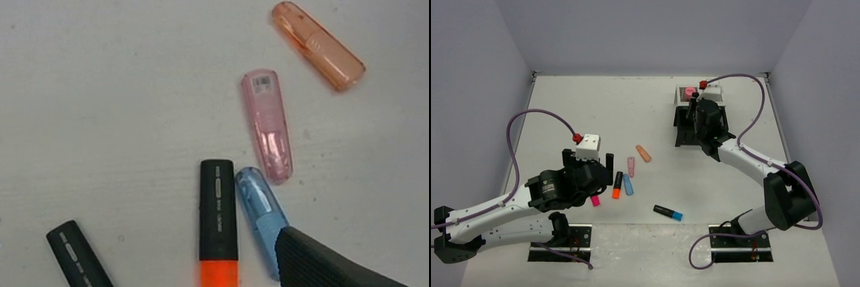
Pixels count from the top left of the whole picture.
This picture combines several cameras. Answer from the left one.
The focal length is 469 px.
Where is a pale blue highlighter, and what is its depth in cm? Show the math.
Position in the image: (260, 203)
Edge pixels: (251, 228), (284, 214)
Size in the image = sqrt((284 - 251)**2 + (228 - 214)**2) = 36 px
True size ~ 2.5 cm
Depth = focal length * true size / size in the image = 469 * 2.5 / 36 = 32.6 cm
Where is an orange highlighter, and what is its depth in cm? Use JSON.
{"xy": [218, 234], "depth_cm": 32.7}
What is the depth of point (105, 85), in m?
0.362
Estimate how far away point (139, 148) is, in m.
0.354
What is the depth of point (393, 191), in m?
0.345
